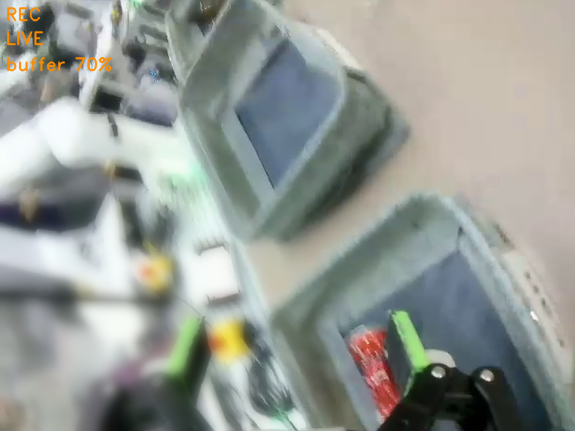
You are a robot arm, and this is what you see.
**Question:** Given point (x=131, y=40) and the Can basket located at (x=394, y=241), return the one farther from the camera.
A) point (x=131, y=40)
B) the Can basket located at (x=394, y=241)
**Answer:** A

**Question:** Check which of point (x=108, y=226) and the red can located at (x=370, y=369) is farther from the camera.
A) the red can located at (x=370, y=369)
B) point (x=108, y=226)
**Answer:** B

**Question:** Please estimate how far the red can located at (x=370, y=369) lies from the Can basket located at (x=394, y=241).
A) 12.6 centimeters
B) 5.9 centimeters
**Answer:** A

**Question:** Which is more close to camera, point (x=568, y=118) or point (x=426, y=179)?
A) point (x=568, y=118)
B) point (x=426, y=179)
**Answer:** A

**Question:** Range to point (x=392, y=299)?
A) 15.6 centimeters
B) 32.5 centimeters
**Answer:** B

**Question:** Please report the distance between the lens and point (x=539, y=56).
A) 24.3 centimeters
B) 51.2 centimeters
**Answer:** A

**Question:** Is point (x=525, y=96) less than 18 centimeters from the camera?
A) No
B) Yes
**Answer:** A

